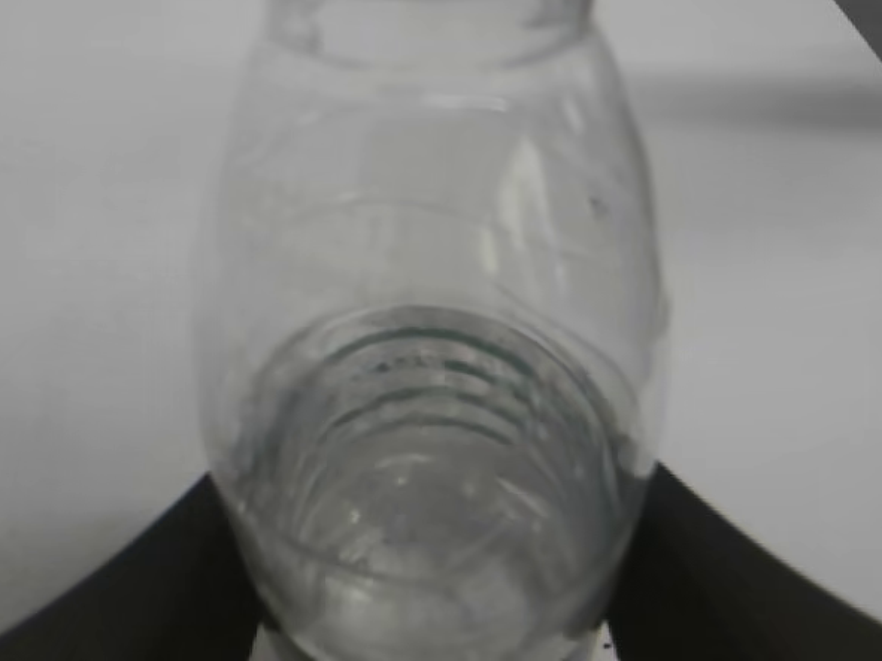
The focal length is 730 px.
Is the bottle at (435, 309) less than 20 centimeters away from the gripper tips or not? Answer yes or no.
Yes.

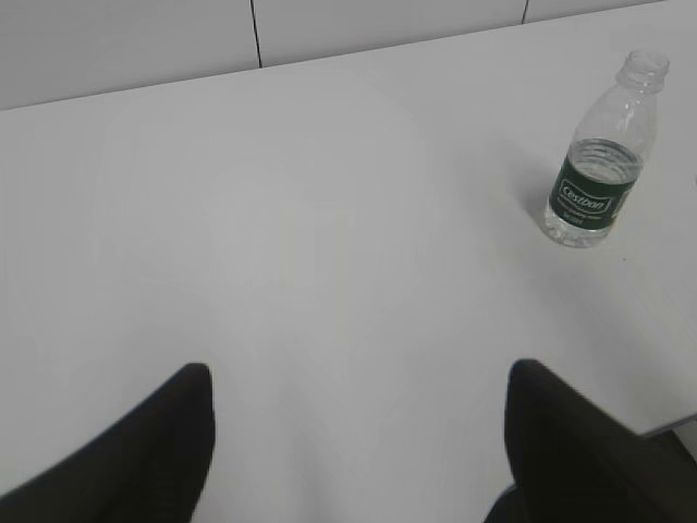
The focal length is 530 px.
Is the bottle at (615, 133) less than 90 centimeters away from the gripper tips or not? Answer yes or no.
Yes.

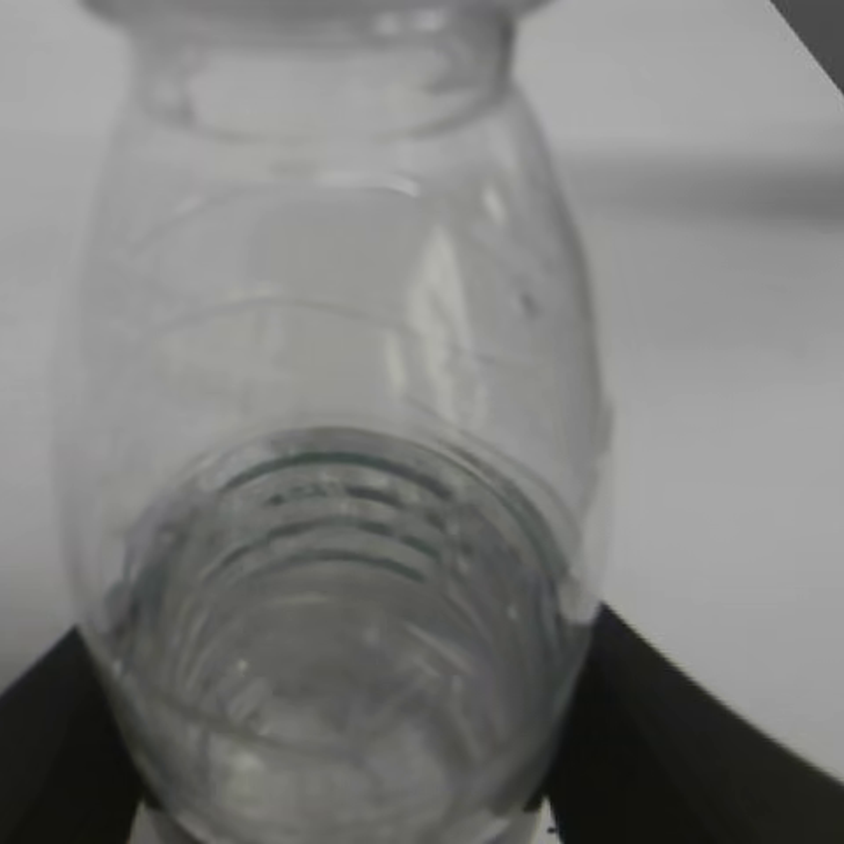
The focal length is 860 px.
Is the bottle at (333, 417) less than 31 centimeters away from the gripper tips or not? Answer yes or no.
Yes.

